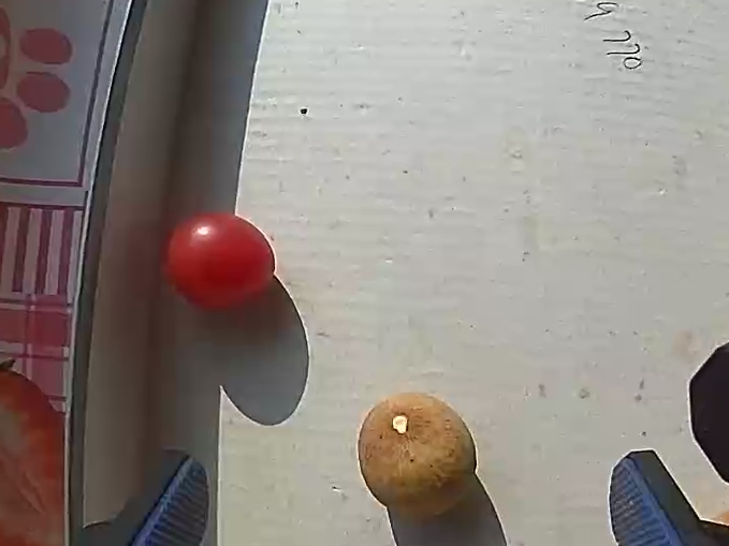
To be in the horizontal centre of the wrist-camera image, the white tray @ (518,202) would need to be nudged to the left.
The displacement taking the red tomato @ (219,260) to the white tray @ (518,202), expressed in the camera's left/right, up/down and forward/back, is 3 inches right, 1 inch up and 1 inch forward.
